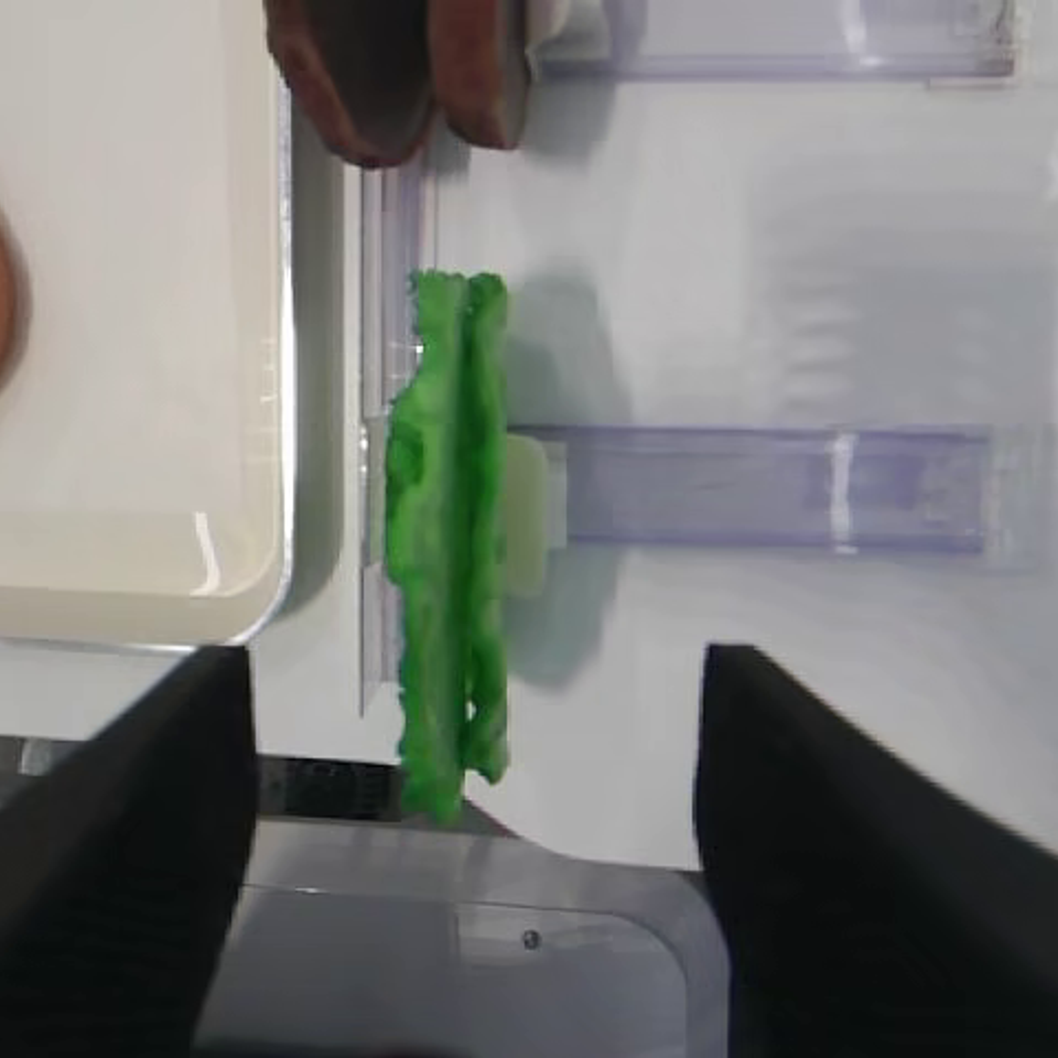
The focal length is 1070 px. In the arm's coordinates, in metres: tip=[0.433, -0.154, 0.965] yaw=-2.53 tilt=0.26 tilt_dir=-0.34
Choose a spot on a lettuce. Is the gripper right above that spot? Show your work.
Lettuce: at (448, 532)
Spot straight below the gripper: (562, 503)
Error right in the image ≈ -0.016 m
Error up in the image ≈ 0.005 m (as if seen from straight overhead; perspective puts the point's pixel below the landing spot)
Image right, in the arm's axes = (cos(yaw), sin(yaw)) = (cos(-2.53), sin(-2.53)) = (-0.819, -0.574)
Image up, in the arm's axes = (-sin(yaw), cos(yaw)) = (0.574, -0.819)
Move = error right × image right + error up × image up = -0.016 × (-0.819, -0.574) + 0.005 × (0.574, -0.819) = (0.016, 0.005) m
Target = tip + move = (0.433, -0.154) + (0.016, 0.005) = (0.449, -0.149) m
Length of the move = √(0.016² + 0.005²) = 0.017 m
Lined up (within 0.02 m)? 0.017 < 0.02, so yes
